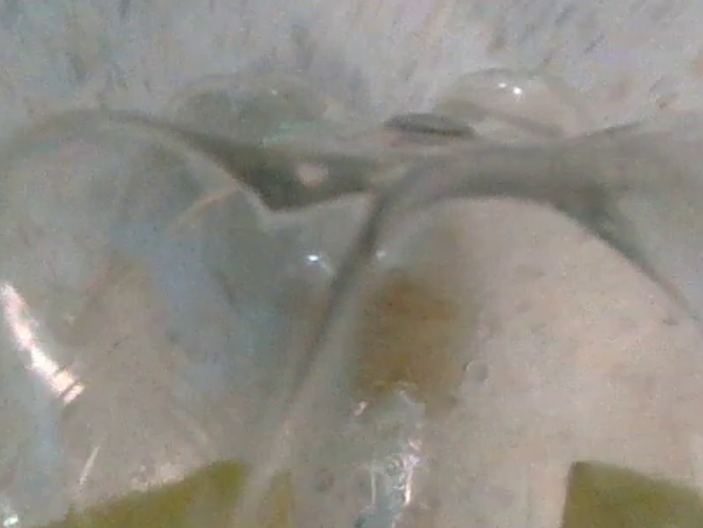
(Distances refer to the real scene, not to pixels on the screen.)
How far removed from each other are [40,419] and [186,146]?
0.055 meters

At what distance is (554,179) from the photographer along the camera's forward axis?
0.438ft

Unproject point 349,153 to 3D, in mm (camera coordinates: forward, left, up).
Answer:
(129, 0, 21)

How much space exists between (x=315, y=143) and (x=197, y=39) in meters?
0.027

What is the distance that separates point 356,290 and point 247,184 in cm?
2.9

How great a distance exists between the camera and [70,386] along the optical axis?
124 millimetres

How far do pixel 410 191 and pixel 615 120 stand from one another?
42 mm

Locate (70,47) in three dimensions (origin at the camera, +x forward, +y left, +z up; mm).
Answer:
(115, 47, 36)

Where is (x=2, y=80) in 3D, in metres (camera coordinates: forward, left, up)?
(0.115, 0.058, 0.030)

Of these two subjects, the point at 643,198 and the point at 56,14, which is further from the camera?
the point at 643,198

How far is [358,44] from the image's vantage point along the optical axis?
12.0cm

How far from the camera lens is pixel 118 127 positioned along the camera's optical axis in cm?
11.9

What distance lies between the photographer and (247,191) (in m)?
0.127

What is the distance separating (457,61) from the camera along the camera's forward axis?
0.401 feet

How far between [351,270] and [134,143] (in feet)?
0.148

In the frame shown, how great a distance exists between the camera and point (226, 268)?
0.421 feet

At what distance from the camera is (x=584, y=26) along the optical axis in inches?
4.85

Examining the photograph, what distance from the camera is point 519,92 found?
12.4 cm

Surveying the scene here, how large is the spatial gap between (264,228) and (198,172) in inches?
0.61
